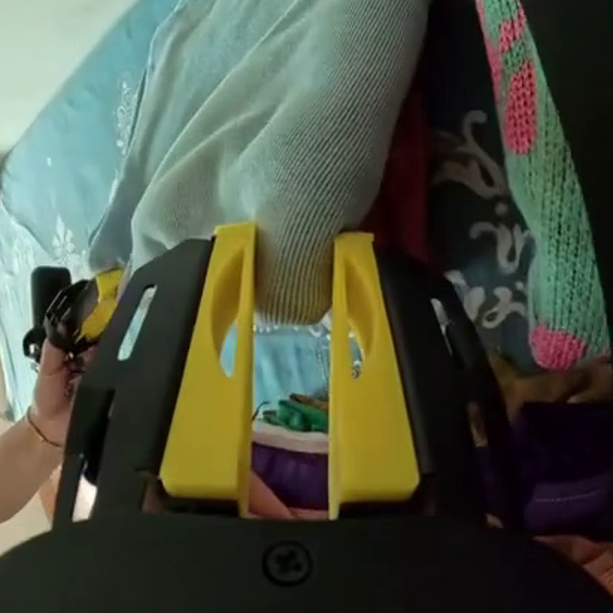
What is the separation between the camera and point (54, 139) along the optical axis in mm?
884

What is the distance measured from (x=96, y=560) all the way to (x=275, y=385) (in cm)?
43.9

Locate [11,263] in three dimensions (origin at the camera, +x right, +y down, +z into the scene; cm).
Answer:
(-109.5, -12.6, 130.8)

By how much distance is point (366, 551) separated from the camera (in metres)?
0.051

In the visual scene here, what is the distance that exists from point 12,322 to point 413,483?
1.793m

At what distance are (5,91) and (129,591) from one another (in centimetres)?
117.2

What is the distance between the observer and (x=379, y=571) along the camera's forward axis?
49 mm

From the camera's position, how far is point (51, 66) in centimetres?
72.9

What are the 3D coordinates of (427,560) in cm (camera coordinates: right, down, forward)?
(1.6, 3.5, 5.0)

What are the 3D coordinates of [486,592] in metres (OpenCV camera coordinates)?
(0.024, 0.039, 0.047)

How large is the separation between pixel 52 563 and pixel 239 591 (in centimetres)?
2.6

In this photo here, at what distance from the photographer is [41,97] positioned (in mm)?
854

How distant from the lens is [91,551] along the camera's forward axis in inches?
1.91

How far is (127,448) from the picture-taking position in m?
0.066

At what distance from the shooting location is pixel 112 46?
661 millimetres

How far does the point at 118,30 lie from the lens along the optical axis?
0.641 m
